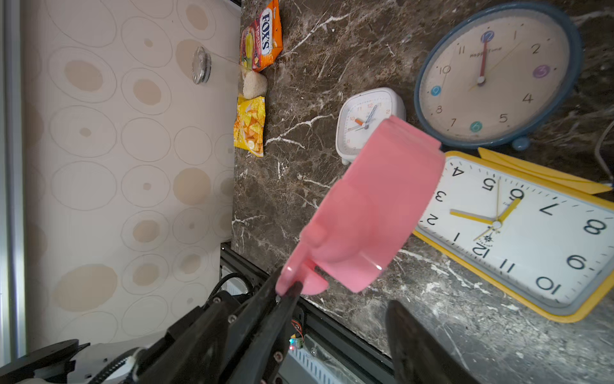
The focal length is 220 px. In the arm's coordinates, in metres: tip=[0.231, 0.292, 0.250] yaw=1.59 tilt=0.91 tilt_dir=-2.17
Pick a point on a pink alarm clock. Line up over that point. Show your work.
Pink alarm clock: at (372, 206)
Going straight down, the gripper lands at: (443, 241)
Gap right in the picture ≈ 0.018 m (measured in the arm's xy plane; from this camera angle, the point appears left of the landing spot)
Gap up in the picture ≈ 0.045 m
Picture right, in the arm's axes = (cos(yaw), sin(yaw)) = (cos(1.59), sin(1.59)) = (-0.019, 1.000)
Picture up, in the arm's axes = (-sin(yaw), cos(yaw)) = (-1.000, -0.019)
Move = gap right × picture right + gap up × picture up = 0.018 × (-0.019, 1.000) + 0.045 × (-1.000, -0.019) = (-0.045, 0.017) m
New position = tip + move = (0.231, 0.292) + (-0.045, 0.017) = (0.186, 0.309) m
Length of the move = √((-0.045)² + 0.017²) = 0.048 m
Lined up before the move (within 0.02 m)? 0.048 ≥ 0.02, so no
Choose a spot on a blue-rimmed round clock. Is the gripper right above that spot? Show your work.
Blue-rimmed round clock: at (494, 76)
Going straight down, the gripper lands at: (443, 241)
Gap right in the picture ≈ 0.044 m
Gap up in the picture ≈ 0.157 m
Picture right, in the arm's axes = (cos(yaw), sin(yaw)) = (cos(1.59), sin(1.59)) = (-0.019, 1.000)
Picture up, in the arm's axes = (-sin(yaw), cos(yaw)) = (-1.000, -0.019)
Move = gap right × picture right + gap up × picture up = 0.044 × (-0.019, 1.000) + 0.157 × (-1.000, -0.019) = (-0.158, 0.041) m
New position = tip + move = (0.231, 0.292) + (-0.158, 0.041) = (0.073, 0.333) m
Length of the move = √((-0.158)² + 0.041²) = 0.163 m
Lined up (within 0.02 m)? 0.163 ≥ 0.02, so no
